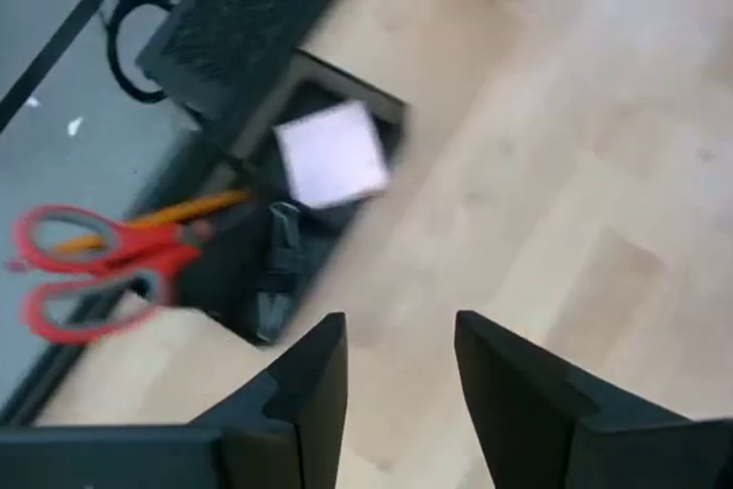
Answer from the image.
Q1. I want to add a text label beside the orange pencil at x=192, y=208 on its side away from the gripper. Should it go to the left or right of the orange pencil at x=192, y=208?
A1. left

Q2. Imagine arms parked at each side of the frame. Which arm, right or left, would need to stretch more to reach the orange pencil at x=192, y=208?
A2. right

